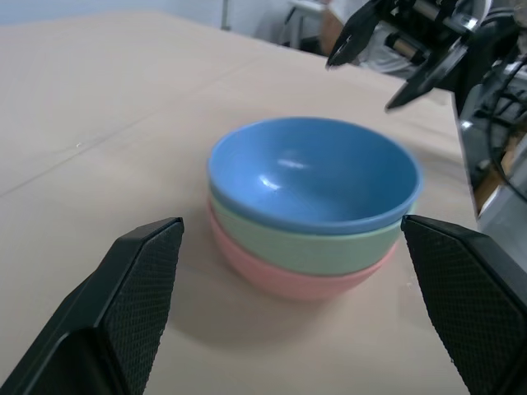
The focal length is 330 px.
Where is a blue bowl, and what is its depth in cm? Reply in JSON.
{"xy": [311, 176], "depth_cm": 26.9}
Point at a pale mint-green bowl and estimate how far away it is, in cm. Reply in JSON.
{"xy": [306, 254], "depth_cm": 17.1}
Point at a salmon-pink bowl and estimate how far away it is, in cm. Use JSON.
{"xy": [286, 284], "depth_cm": 18.7}
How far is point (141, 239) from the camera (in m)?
0.075
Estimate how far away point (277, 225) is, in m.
0.167
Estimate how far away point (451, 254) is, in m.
0.077
